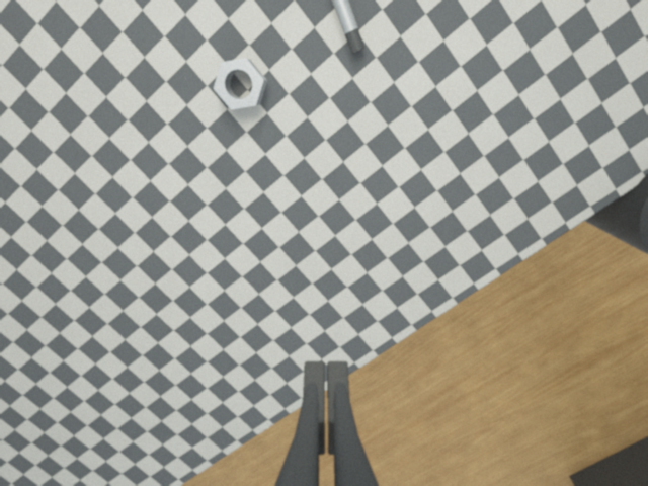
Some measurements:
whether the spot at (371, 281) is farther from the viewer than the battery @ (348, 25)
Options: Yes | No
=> Yes
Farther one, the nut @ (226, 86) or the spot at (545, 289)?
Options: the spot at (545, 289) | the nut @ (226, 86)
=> the spot at (545, 289)
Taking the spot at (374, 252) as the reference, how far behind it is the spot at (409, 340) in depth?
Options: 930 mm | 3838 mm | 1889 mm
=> 930 mm
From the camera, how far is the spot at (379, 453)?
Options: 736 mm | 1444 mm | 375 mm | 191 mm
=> 1444 mm
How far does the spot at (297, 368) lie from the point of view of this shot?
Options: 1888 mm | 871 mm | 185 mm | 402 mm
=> 402 mm
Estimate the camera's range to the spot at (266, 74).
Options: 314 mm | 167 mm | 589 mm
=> 314 mm
